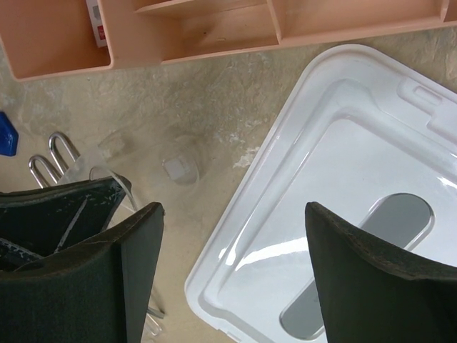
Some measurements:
What left-right shift would put the TCP in line with the white lid at [385, 179] (centimeters)? Leave out the unit. Count right as positive.
=> 10
gripper pushed 8 cm where it points... still short of the white lid at [385, 179]? (Y/N)
=> N.
